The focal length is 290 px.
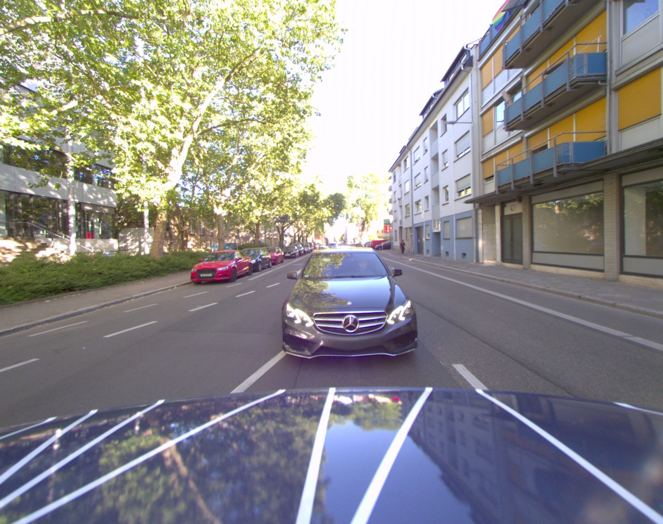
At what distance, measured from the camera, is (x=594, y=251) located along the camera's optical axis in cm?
1268

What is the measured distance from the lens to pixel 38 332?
6454mm

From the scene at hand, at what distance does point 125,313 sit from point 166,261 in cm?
794

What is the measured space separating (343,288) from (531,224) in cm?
1222

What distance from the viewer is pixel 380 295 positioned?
420 centimetres

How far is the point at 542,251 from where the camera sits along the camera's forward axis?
12.7 meters

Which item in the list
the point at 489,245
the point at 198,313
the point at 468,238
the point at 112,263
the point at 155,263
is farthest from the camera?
the point at 468,238

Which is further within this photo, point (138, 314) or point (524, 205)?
point (524, 205)

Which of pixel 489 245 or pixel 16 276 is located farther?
pixel 489 245

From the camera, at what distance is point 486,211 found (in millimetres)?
16608

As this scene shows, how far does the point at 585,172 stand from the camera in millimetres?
8661

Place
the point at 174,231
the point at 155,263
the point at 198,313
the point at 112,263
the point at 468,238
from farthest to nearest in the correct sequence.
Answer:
the point at 174,231
the point at 468,238
the point at 155,263
the point at 112,263
the point at 198,313

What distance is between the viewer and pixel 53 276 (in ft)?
30.5

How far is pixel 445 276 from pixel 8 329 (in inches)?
575

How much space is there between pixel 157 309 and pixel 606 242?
1401 cm

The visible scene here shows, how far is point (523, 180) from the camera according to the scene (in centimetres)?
1080

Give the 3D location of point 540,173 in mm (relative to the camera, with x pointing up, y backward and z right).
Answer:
(3142, -9877, 7419)

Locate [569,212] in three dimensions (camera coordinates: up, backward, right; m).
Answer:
(2.21, -12.58, 10.66)

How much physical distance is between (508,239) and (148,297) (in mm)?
16295

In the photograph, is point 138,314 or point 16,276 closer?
point 138,314

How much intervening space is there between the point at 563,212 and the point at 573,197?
269cm

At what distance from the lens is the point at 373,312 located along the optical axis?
3.66 m

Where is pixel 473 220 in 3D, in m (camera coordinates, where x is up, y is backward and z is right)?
(2.64, -17.86, 8.99)
